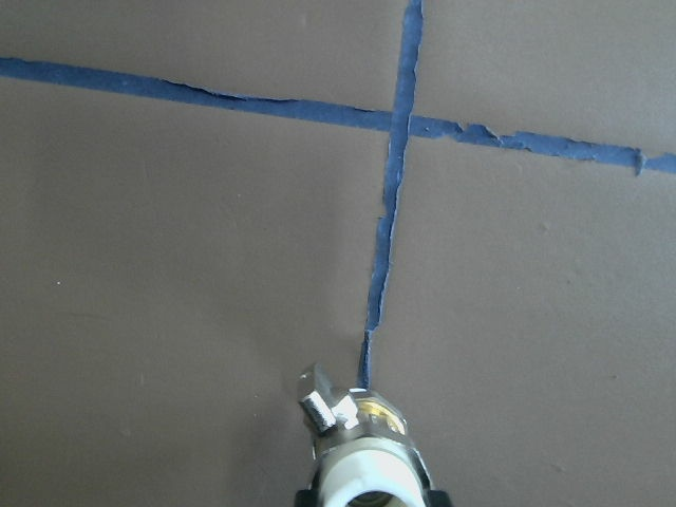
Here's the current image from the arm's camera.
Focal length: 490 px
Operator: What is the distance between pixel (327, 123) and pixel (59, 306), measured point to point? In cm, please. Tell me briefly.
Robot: 16 cm
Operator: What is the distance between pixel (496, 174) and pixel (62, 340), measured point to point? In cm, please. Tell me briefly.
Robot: 23 cm
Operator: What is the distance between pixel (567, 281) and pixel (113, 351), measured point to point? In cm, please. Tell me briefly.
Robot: 23 cm
